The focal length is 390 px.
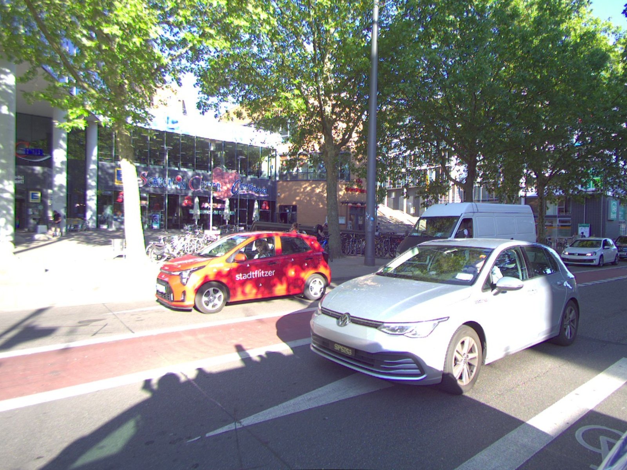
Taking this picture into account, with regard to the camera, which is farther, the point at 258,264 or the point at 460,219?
the point at 460,219

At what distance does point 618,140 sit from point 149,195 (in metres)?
44.3

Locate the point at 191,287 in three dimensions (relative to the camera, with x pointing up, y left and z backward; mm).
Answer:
(-899, 2151, -7033)

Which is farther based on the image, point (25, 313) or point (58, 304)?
point (58, 304)

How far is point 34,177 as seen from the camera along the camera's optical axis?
1167 inches

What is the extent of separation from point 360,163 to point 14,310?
1408 centimetres

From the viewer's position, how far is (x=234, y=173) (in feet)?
144

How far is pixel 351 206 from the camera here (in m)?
52.0

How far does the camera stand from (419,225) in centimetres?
1288

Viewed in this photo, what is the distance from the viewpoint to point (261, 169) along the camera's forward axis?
48.2m

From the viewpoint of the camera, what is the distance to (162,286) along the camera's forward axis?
7486mm

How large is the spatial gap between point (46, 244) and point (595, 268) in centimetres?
2747

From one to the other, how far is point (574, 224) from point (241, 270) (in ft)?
194

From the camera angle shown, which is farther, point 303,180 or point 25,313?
point 303,180

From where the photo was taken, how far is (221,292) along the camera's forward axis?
24.0 feet

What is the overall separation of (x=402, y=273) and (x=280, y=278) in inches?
152

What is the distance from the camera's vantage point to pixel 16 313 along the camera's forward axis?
23.0ft

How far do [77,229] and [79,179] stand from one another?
5579 mm

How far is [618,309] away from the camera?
738cm

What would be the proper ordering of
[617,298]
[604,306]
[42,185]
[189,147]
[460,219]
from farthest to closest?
1. [189,147]
2. [42,185]
3. [460,219]
4. [617,298]
5. [604,306]

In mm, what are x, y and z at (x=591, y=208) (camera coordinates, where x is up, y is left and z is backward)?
(3439, -37782, -50989)

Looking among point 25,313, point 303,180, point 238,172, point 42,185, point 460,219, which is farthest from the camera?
point 238,172

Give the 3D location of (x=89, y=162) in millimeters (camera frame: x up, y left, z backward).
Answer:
(6095, 19477, -35009)
